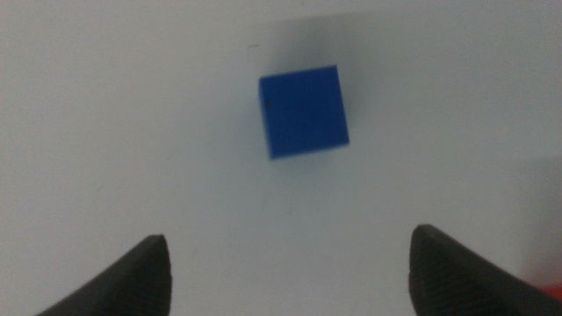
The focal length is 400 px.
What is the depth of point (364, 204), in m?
0.311
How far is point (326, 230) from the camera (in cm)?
30.7
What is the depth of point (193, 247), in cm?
29.7
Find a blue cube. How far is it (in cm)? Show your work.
Location: (301, 101)
Edges: (263, 118), (343, 104)
Size in pixels = √((343 − 263)² + (118 − 104)²) = 81 px
Real size ≈ 5.3 cm
Distance = focal length × real size / size in pixels = 400 × 5.3 / 81 = 26.2 cm
